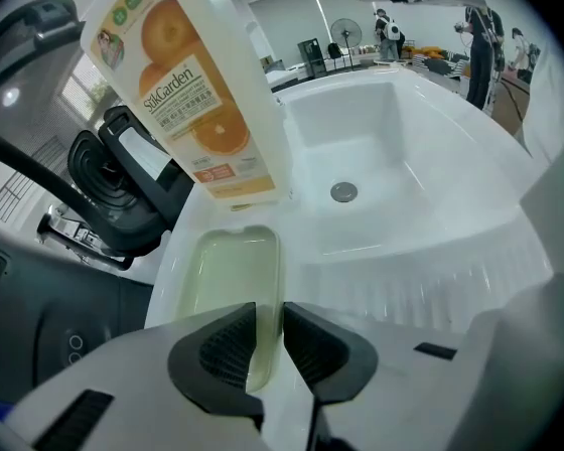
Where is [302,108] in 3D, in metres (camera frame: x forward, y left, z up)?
(0.318, -0.054, 0.283)

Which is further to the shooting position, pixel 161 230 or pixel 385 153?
pixel 161 230

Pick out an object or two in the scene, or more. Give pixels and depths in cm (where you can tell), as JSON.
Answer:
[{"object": "bottle", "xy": [187, 85]}, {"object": "ribbed drainboard", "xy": [429, 291]}, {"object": "yellowish rounded tray", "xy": [233, 285]}, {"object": "drain", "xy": [344, 190], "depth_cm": 31.0}]

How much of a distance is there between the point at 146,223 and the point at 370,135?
26.24 inches

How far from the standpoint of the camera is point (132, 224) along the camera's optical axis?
12.84 inches

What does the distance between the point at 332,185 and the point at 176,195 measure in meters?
0.44

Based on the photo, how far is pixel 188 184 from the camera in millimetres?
448

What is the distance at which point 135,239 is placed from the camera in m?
0.33

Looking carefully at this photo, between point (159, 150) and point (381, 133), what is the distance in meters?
0.62

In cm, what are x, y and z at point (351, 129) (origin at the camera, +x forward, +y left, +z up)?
(33.9, -18.1, 24.5)

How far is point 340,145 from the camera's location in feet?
1.20

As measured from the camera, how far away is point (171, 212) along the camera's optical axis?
0.38 metres

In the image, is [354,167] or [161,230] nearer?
[354,167]

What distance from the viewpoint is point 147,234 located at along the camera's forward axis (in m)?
0.35

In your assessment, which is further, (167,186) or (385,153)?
(167,186)

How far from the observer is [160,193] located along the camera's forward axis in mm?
352

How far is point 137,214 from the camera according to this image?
34.5cm

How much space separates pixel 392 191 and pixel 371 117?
20.3 centimetres
